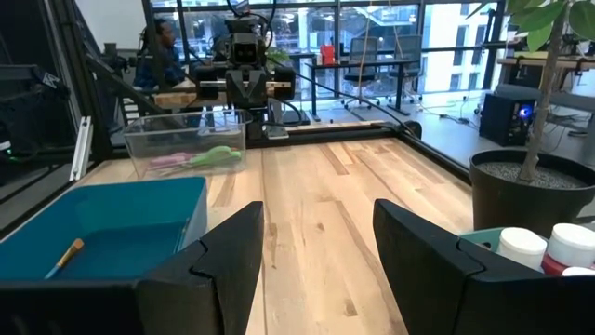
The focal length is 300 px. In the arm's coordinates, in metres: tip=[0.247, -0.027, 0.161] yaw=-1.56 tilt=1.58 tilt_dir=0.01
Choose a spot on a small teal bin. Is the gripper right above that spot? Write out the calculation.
Small teal bin: pixel (128, 217)
Where the gripper would land: below the image
Offset right in the image ~ -0.265 m
Offset up in the image ~ 0.284 m
Image right, in the arm's axes = (cos(yaw), sin(yaw)) = (cos(-1.56), sin(-1.56)) = (0.011, -1.000)
Image up, in the arm's axes = (-sin(yaw), cos(yaw)) = (1.000, 0.011)
Move = offset right * image right + offset up * image up = -0.265 * (0.011, -1.000) + 0.284 * (1.000, 0.011) = (0.281, 0.268) m
Target = tip + move = (0.247, -0.027) + (0.281, 0.268) = (0.528, 0.241) m
Length of the move = sqrt(0.281**2 + 0.268**2) = 0.388 m
Lined up (within 0.02 m)? 0.388 >= 0.02, so no
